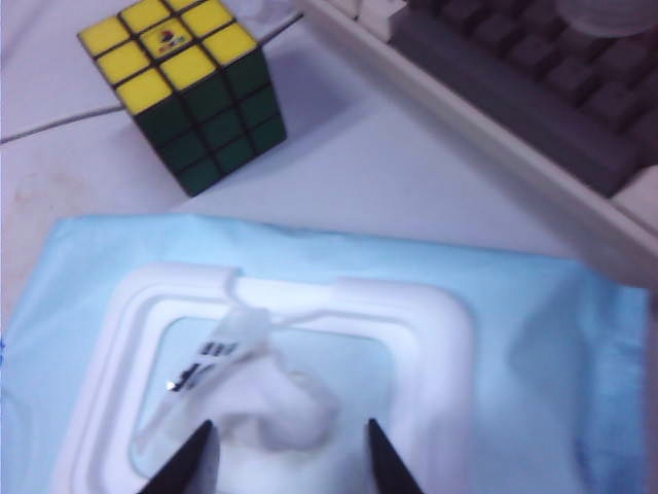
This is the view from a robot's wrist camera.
### Could you work out the distance between pixel (528, 404) and pixel (166, 163), in centimeters?
The direct distance between pixel (528, 404) and pixel (166, 163) works out to 16.7 cm.

### what is distance of pixel (528, 404) to the camera
Give it in centimeters.
In this image, the depth of pixel (528, 404) is roughly 13.1 cm.

### What's the depth of pixel (176, 417) in this frame, in centimeters?
Pixel (176, 417) is at a depth of 13.8 cm.

### Could you estimate how far pixel (3, 147) is from the camera, in centimeters?
From the lens, pixel (3, 147) is about 25.0 cm away.

### Guess how far pixel (489, 61) is from the lens. Give it in centimeters.
Pixel (489, 61) appears at a camera distance of 20.2 cm.

### What depth does the camera see pixel (166, 163) at, in centimeters?
The depth of pixel (166, 163) is 20.3 cm.

### How far into the scene is pixel (180, 105), counting from the camera, in centimeters?
The depth of pixel (180, 105) is 18.7 cm.

### Range to pixel (515, 230), in centimeters?
Looking through the camera, pixel (515, 230) is about 20.4 cm away.

